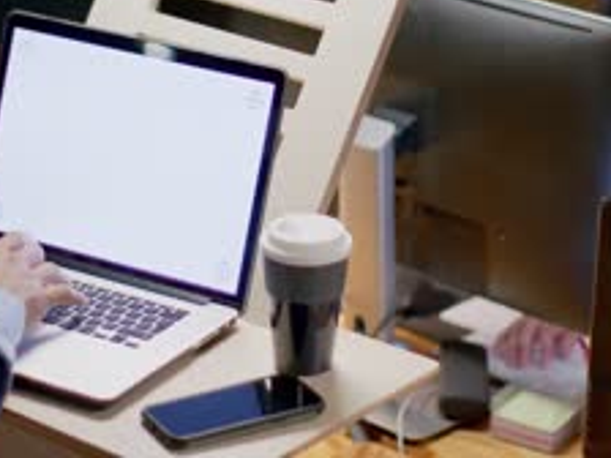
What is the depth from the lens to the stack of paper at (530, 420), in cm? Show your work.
Edge pixels: (490, 408), (579, 432)
Actual size across the view ≈ 8.9 cm
Apparent size = √((579 - 490)² + (432 - 408)²) = 92 px
Focal length ≈ 3100 px
Distance from the camera = focal length · actual size / apparent size = 3100 · 8.9 / 92 = 299.9 cm
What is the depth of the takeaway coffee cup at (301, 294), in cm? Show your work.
Edge pixels: (306, 212), (306, 377)
Actual size across the view ≈ 14.6 cm
Apparent size = 377 - 212 = 165 px
Distance from the camera = focal length · actual size / apparent size = 3100 · 14.6 / 165 = 274.3 cm
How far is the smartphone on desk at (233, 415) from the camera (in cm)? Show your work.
Edge pixels: (149, 430), (313, 390)
Actual size across the view ≈ 14.7 cm
Apparent size = √((313 - 149)² + (430 - 390)²) = 169 px
Distance from the camera = focal length · actual size / apparent size = 3100 · 14.7 / 169 = 269.6 cm
